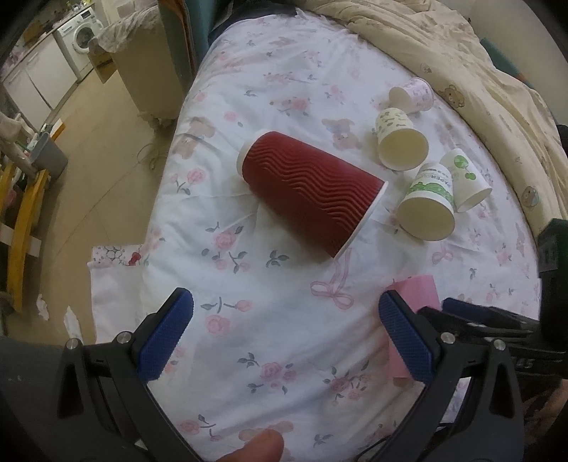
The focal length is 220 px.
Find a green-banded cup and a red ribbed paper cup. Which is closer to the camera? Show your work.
Green-banded cup: at (428, 210), depth ≈ 19.7 cm
Red ribbed paper cup: at (309, 192), depth ≈ 16.7 cm
Depths: 16.7 < 19.7
Closer to the camera: red ribbed paper cup
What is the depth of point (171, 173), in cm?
22.1
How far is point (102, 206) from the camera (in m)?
0.694
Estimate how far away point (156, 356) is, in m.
0.065
